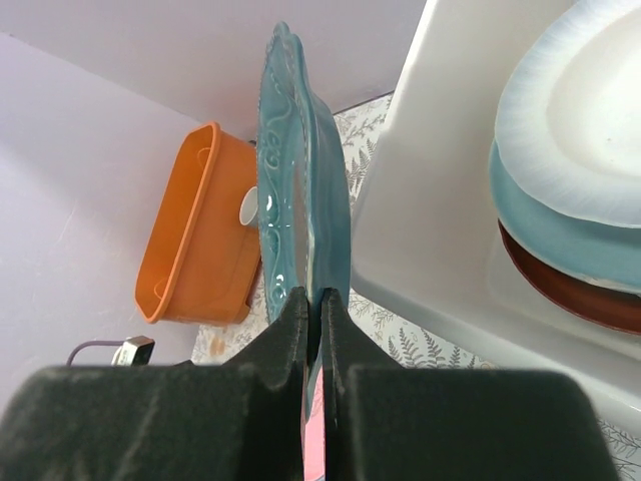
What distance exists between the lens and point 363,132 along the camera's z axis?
0.615 m

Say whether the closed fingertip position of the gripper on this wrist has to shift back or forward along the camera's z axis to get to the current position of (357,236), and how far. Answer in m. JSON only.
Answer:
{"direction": "forward", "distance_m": 0.134}

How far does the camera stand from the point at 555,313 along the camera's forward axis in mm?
302

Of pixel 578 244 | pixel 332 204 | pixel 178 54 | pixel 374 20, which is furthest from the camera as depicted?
pixel 178 54

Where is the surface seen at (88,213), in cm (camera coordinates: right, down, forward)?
(-49.4, -6.6, 83.1)

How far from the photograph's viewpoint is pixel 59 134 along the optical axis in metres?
0.795

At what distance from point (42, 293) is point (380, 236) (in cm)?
79.9

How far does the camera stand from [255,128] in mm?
894

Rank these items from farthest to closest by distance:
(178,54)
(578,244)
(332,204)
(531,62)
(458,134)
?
(178,54) → (458,134) → (531,62) → (578,244) → (332,204)

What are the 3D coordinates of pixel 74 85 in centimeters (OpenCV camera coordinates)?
(-50.8, -32.9, 80.3)

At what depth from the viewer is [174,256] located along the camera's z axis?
883 mm

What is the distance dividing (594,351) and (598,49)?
0.196m

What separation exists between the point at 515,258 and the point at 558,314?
0.260 ft

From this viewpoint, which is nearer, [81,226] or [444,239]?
[444,239]

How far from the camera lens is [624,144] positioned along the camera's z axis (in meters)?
0.213

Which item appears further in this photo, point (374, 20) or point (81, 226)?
point (81, 226)

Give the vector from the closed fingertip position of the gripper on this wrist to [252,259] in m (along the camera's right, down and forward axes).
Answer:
(-0.125, 0.007, 0.587)

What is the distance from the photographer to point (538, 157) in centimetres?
22.6

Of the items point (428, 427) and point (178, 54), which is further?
point (178, 54)

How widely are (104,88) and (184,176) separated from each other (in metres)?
0.246

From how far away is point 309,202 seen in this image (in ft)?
0.432

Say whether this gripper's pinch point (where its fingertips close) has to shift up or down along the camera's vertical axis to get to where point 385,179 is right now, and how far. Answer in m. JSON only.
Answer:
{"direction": "up", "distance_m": 0.067}

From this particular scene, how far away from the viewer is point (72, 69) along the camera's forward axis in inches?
31.55

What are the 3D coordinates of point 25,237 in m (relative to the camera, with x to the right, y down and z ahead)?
(-0.588, -0.014, 0.775)

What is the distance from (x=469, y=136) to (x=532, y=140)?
91mm

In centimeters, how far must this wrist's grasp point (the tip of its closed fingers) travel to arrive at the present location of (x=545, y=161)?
16.4

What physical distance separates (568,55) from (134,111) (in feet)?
2.843
